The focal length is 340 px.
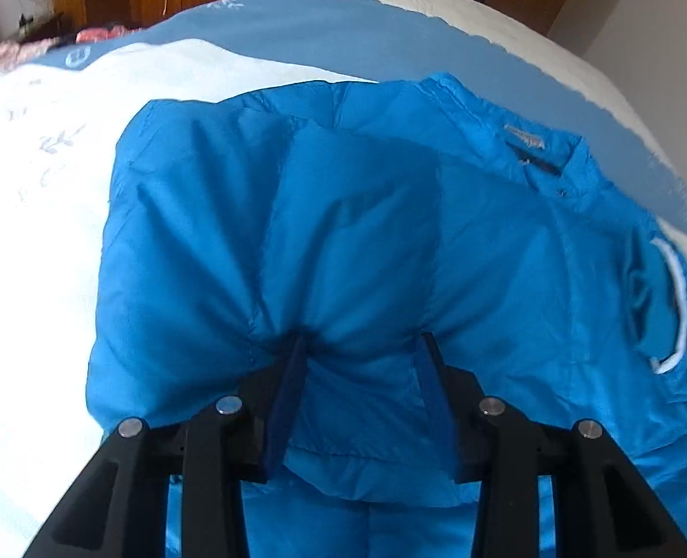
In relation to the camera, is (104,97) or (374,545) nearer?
(374,545)

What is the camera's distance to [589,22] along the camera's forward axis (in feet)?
4.056

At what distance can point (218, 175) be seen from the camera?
10.8 centimetres

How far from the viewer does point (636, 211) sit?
0.238 meters

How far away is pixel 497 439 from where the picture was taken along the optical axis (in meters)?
0.063

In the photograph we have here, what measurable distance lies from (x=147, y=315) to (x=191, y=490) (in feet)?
0.182

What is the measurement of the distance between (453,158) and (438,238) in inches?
1.86

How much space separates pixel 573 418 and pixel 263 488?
0.402ft

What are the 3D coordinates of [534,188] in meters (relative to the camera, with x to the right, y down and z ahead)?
(0.133, -0.062, 0.205)

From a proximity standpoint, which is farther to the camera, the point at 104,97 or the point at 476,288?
the point at 104,97

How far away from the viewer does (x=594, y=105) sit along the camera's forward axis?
1.436 feet

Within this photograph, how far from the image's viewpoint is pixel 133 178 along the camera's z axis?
0.103 meters

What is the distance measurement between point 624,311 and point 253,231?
0.179 meters

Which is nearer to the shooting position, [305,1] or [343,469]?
[343,469]

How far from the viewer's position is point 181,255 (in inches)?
3.86

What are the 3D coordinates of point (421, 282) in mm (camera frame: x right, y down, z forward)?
(28, 1, 119)

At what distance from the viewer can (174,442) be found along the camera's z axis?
69mm
